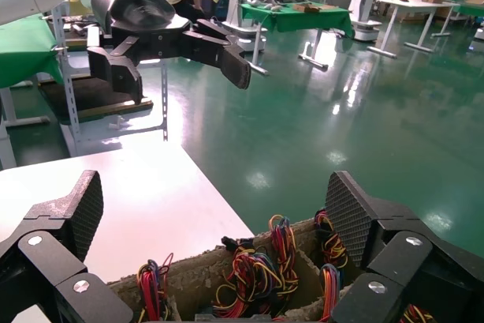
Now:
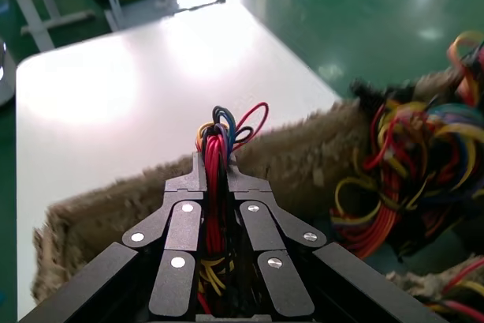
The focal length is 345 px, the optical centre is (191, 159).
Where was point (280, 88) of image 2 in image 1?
[202, 213]
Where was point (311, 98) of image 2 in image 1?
[224, 221]
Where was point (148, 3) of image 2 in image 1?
[103, 123]
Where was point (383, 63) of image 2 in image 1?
[292, 186]
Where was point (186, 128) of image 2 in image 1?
[131, 240]
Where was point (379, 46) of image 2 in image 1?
[289, 172]
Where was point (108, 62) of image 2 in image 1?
[71, 181]
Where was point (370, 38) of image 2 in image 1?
[283, 164]
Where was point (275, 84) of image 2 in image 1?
[198, 210]
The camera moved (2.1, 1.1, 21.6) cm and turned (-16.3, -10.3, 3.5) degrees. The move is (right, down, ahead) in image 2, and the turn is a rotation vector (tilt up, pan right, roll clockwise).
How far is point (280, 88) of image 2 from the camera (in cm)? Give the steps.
Same point in image 1: (202, 213)
Lens distortion: small
With the camera's turn undone = (202, 213) rotated by (16.3, 10.3, -3.5) degrees = (266, 111)
Parallax in y = 111 − 88 = 23 px
Pixels from centre = 111 − 159 = -48 px
Depth = (focal length × move down − pixels from centre × move ahead) ÷ parallax = (345 × 1.1 − (-48) × 21.6) ÷ 23 = (379.5 − (-1036.8)) ÷ 23 = 1416.3 ÷ 23 = 61.6 cm
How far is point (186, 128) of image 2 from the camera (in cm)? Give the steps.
Same point in image 1: (131, 240)
Lens distortion: small
With the camera's turn undone = (131, 240) rotated by (16.3, 10.3, -3.5) degrees = (197, 141)
Parallax in y = 141 − 128 = 13 px
Pixels from centre = 141 − 159 = -18 px
Depth = (focal length × move down − pixels from centre × move ahead) ÷ parallax = (345 × 1.1 − (-18) × 21.6) ÷ 13 = (379.5 − (-388.8)) ÷ 13 = 768.3 ÷ 13 = 59.1 cm
